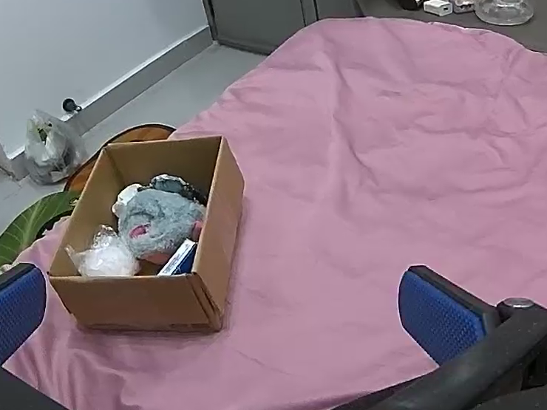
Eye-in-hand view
Is the breadth of the cardboard box at <144, 303> smaller than 11cm? (Y/N) -> N
How much distance lies between the pink bed sheet at <390, 146> and the cardboard box at <144, 303>, point to point? (Unit: cm) -> 35.6cm
